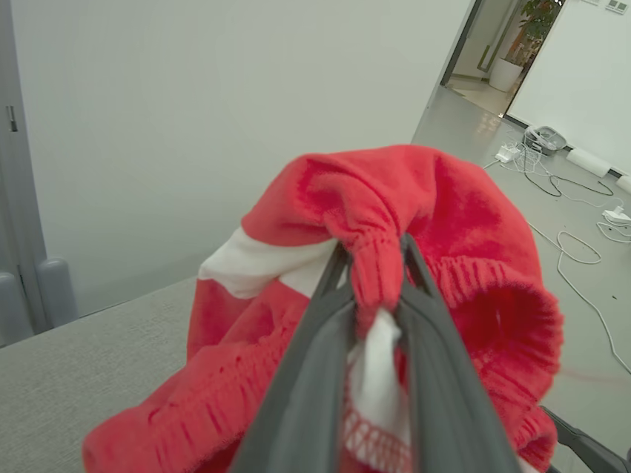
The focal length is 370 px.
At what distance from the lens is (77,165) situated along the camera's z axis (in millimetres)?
569

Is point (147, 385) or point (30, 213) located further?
point (30, 213)

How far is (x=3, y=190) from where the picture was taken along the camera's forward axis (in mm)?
528

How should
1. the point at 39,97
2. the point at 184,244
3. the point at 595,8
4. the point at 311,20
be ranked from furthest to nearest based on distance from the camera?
the point at 595,8
the point at 184,244
the point at 311,20
the point at 39,97

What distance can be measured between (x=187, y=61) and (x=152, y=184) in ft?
0.717

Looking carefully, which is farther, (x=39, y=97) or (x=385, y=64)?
(x=385, y=64)

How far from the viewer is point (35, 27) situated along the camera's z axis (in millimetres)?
442

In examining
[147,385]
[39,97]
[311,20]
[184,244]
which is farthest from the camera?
[184,244]

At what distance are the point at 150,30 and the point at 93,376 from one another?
443mm

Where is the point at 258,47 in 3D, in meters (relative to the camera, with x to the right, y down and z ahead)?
(-0.098, -0.330, 0.635)

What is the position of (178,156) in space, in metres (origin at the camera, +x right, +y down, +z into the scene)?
(-0.238, -0.142, 0.666)

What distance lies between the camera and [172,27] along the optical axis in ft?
1.743

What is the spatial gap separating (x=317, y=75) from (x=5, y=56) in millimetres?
498

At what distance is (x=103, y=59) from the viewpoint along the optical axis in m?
0.505

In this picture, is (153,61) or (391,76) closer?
(153,61)

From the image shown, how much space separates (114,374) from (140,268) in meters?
0.408

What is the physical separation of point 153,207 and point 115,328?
0.309m

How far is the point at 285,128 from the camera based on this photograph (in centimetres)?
78.8

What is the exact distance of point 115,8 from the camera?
47.6cm

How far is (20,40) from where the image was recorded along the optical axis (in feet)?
1.443

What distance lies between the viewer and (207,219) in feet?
2.636

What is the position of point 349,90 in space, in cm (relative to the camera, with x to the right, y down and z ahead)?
(8.2, -34.7, 84.9)

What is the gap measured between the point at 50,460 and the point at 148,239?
18.21 inches
